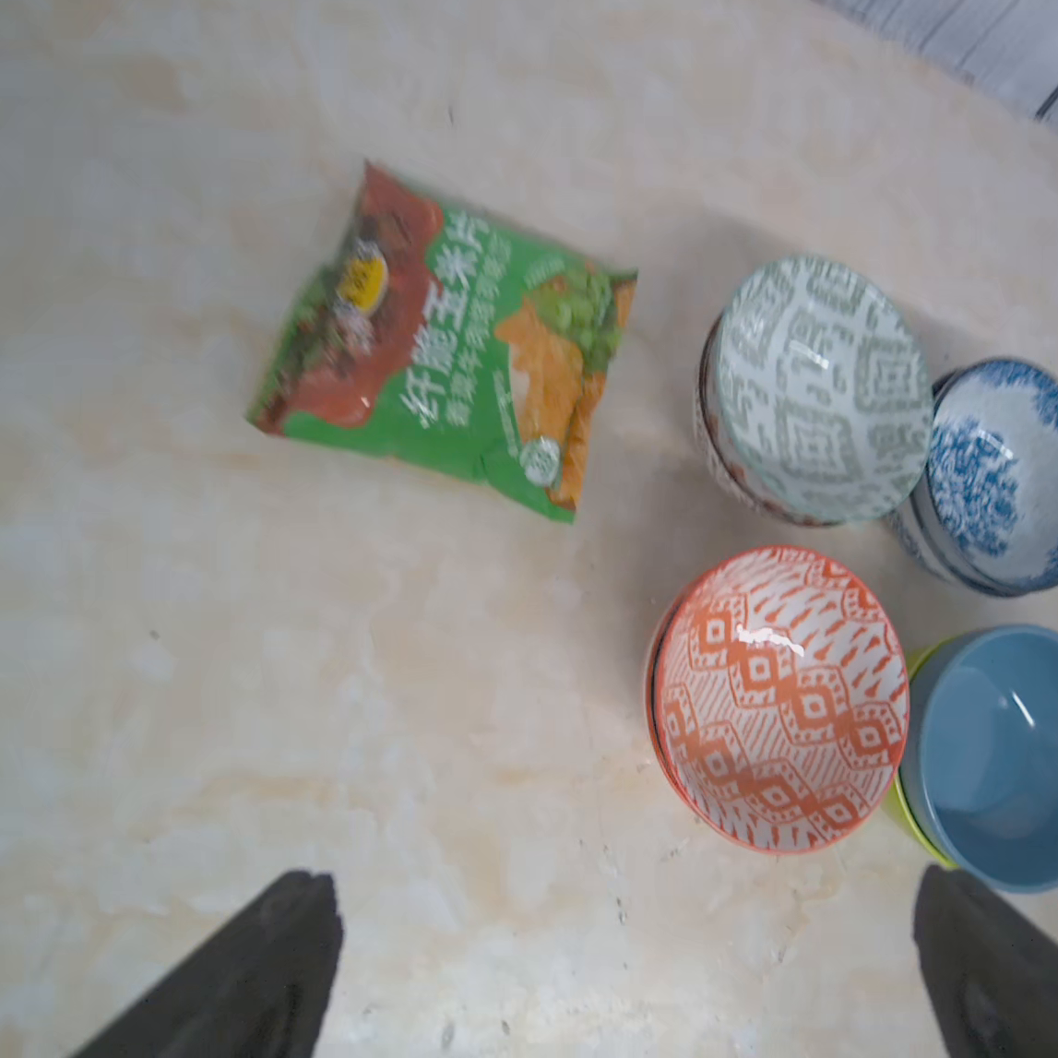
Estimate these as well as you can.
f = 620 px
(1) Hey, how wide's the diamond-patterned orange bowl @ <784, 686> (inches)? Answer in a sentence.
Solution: To fit around the diamond-patterned orange bowl @ <784, 686>, the fingers should spread 4.3 inches.
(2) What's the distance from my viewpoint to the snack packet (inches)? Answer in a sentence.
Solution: The depth of the snack packet is 10.3 inches.
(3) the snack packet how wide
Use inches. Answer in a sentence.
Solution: The estimated width of the snack packet is 5.3 inches.
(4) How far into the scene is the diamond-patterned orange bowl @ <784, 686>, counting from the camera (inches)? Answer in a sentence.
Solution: Seen from the camera, the diamond-patterned orange bowl @ <784, 686> lies at a depth of 11.1 inches.
